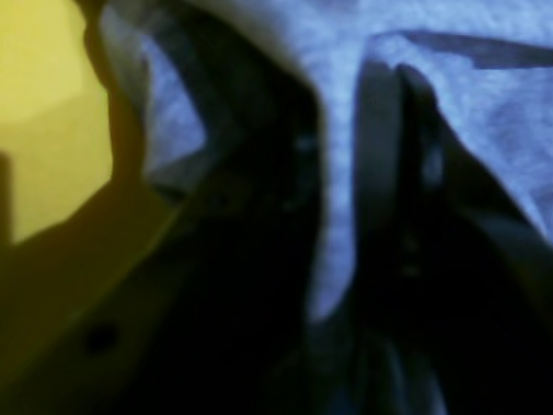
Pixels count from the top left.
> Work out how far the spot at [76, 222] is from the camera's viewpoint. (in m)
Approximately 0.139 metres.
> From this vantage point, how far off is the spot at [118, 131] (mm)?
Approximately 141 millimetres.
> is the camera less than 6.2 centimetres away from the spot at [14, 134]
no
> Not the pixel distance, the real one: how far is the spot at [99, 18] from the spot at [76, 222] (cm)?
~4.6 centimetres
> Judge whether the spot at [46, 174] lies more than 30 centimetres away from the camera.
no
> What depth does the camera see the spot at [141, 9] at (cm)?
I'd estimate 12.0 centimetres.
